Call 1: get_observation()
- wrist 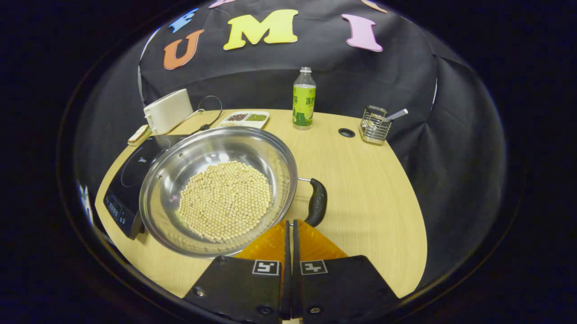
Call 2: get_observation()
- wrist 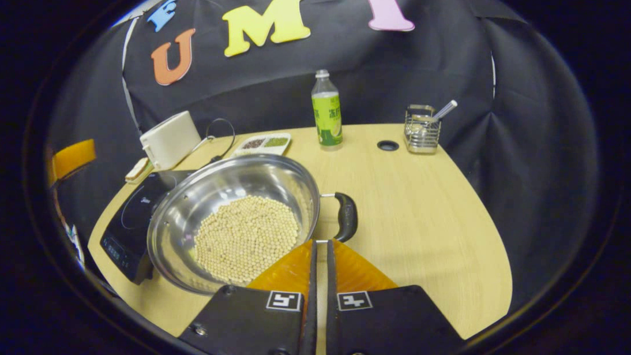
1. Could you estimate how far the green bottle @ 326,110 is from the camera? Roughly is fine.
38 cm
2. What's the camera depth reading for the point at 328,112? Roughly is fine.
38 cm
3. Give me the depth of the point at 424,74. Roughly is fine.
50 cm
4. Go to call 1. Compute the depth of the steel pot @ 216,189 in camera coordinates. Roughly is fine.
24 cm
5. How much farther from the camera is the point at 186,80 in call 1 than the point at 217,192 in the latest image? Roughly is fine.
19 cm
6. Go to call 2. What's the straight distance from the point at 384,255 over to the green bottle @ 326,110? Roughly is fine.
34 cm
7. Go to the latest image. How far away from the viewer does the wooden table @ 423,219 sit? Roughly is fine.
24 cm
